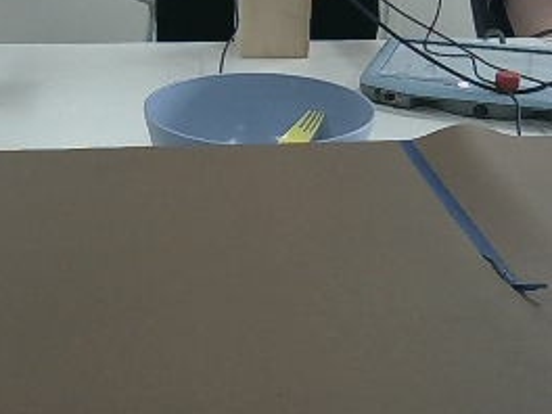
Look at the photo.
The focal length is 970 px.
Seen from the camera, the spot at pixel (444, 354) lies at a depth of 471 mm.
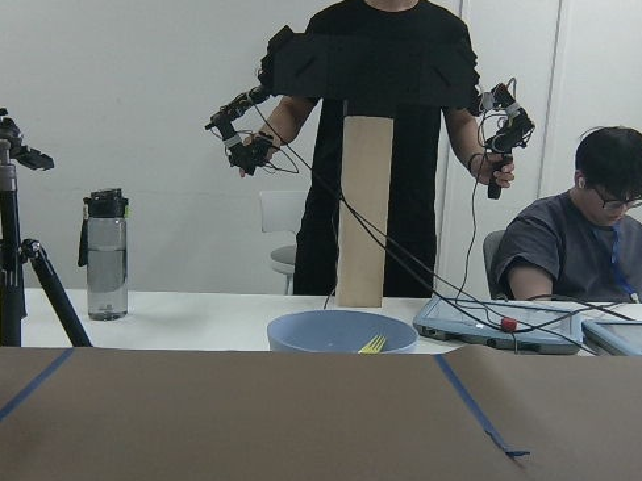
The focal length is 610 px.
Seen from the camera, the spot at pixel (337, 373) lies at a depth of 670 mm.
